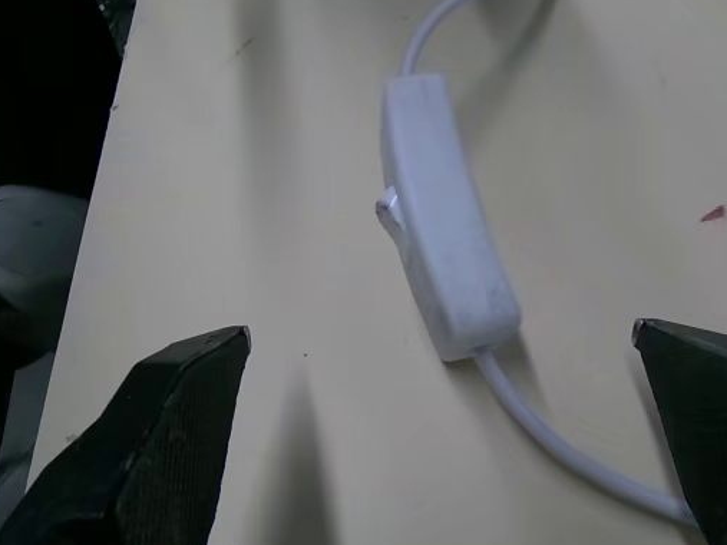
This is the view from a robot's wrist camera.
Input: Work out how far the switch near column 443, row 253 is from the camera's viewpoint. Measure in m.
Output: Approximately 0.110 metres
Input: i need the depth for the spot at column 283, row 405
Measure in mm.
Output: Approximately 129 millimetres
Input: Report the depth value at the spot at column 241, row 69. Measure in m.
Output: Approximately 0.192 metres
